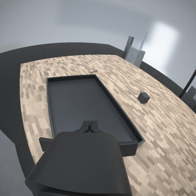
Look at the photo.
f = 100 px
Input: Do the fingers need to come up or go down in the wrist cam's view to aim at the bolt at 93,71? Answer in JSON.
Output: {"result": "up"}
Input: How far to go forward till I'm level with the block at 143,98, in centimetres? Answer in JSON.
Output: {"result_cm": 15.2}
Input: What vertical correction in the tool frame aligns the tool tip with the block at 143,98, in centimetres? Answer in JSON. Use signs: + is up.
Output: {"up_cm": 1.6}
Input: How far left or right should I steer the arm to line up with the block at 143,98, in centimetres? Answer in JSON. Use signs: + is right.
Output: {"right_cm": 16.6}
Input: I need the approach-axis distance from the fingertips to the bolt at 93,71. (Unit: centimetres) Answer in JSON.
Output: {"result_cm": 27.1}
